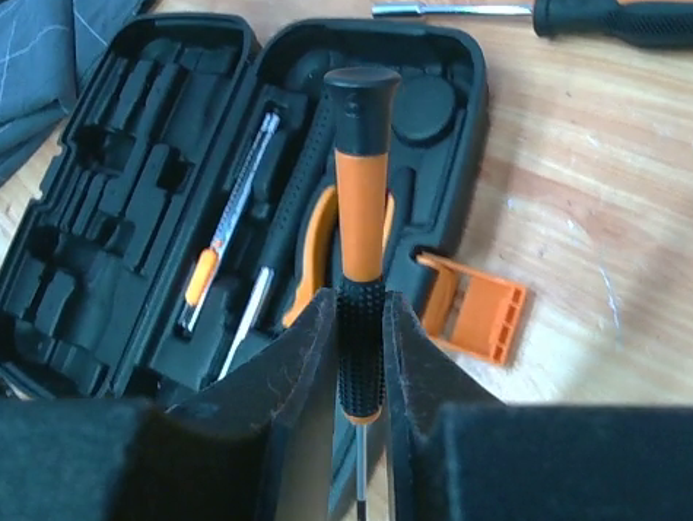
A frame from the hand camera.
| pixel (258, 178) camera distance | 0.309 metres |
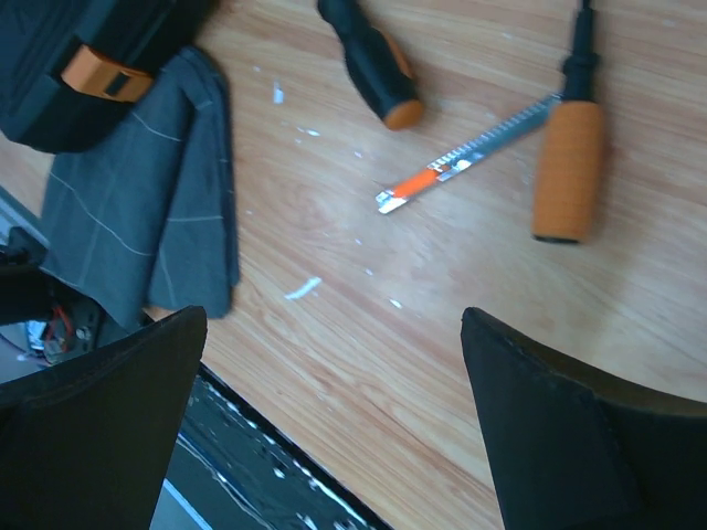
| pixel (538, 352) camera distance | 0.102 metres |
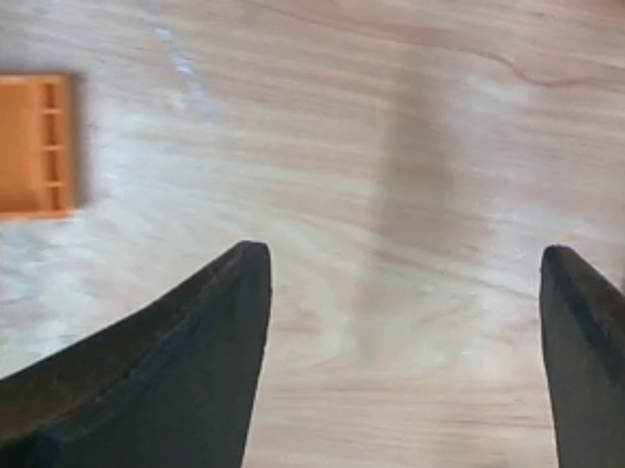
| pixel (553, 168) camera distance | 0.220 metres |
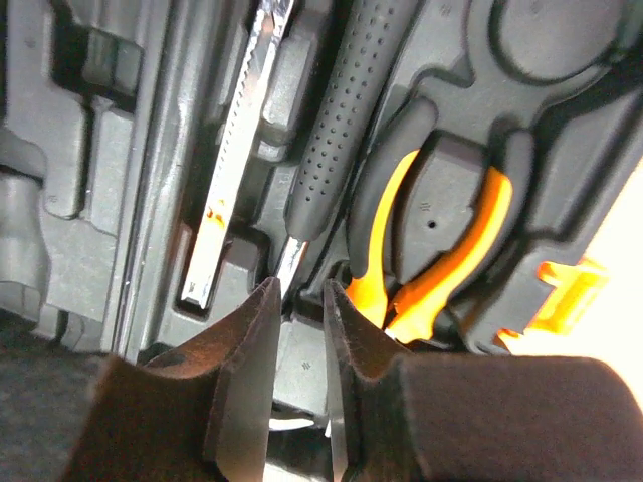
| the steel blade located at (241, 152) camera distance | 0.142 metres |
